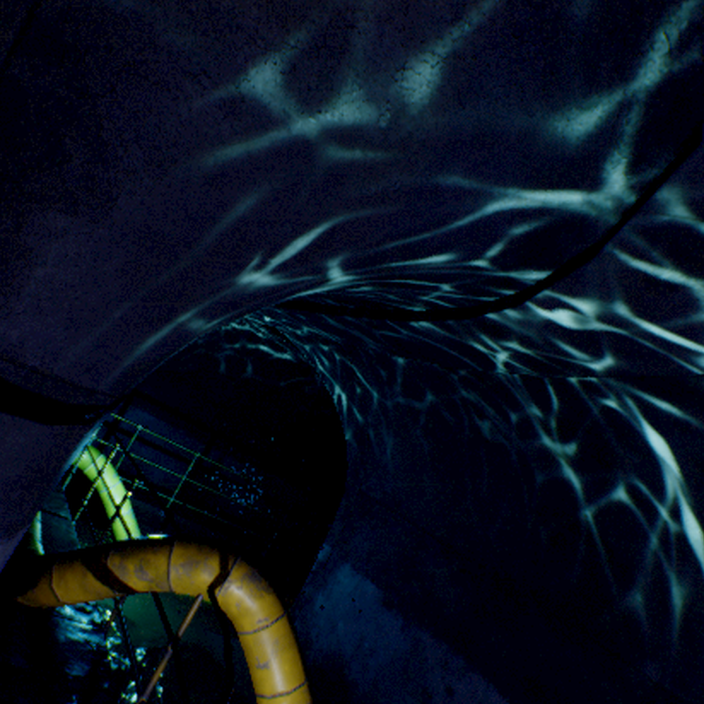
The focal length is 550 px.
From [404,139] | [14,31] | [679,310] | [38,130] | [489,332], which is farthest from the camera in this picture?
[489,332]

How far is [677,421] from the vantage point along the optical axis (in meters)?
3.54

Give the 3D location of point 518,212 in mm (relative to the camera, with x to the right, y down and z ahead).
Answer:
(649, -552, 2345)

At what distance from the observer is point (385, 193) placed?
86.0 inches

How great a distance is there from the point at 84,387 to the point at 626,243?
2.30m

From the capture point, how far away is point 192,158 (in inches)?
70.2

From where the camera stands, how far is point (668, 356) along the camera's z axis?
2.90 m

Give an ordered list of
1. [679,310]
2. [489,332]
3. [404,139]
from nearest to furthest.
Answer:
[404,139]
[679,310]
[489,332]

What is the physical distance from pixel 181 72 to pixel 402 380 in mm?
5313

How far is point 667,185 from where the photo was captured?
184cm

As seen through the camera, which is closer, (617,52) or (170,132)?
(617,52)

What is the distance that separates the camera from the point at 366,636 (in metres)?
6.68

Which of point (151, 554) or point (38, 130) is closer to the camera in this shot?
point (38, 130)

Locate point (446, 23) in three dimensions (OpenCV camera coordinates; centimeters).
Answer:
(23, -86, 153)

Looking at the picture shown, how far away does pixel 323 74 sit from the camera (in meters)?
1.64

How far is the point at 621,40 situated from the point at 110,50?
4.41ft

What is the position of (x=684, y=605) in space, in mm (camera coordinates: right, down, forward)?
(2225, 1741, 3970)

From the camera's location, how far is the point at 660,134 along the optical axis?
5.91ft

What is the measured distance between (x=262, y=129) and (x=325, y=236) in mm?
683

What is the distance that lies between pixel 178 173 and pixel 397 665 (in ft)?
20.1

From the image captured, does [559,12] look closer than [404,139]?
Yes

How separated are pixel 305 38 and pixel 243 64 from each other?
185 mm

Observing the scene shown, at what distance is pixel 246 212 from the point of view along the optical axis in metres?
2.07
